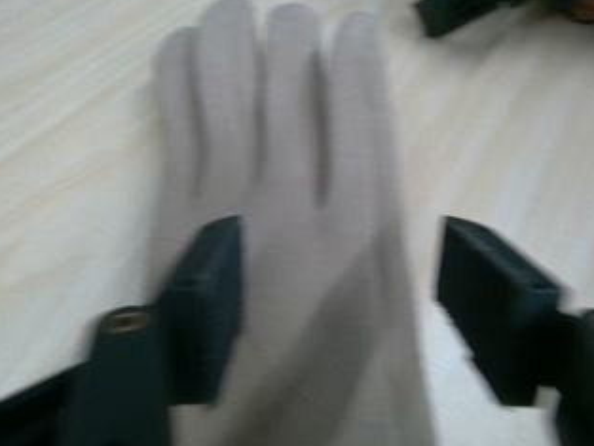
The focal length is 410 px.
Prompt: Tell me whether the surface at x=327, y=131 is closer to the camera than the surface at x=566, y=19. (yes/no)
Response: Yes.

Prompt: I want to know how far the surface at x=374, y=300 is from the camera. Use cm. A rough figure will do.
Response: 15 centimetres.

Prompt: Estimate how far from the lens the surface at x=378, y=317 is. Use cm. A rough figure will do.
Response: 15 centimetres.

Prompt: Range to the surface at x=179, y=207 in cm? A rough figure will do.
Response: 16 centimetres.

Prompt: Which one is more distant from the lens: the surface at x=509, y=181 or the surface at x=517, y=429?
Response: The surface at x=509, y=181.

Prompt: For the log: distance between the surface at x=517, y=429 and the surface at x=374, y=300 in cm? A rough figure will do.
Response: 7 centimetres.

Prompt: How far is the surface at x=566, y=19 to the surface at x=327, y=131 in cm? A rough figure will do.
Response: 19 centimetres.

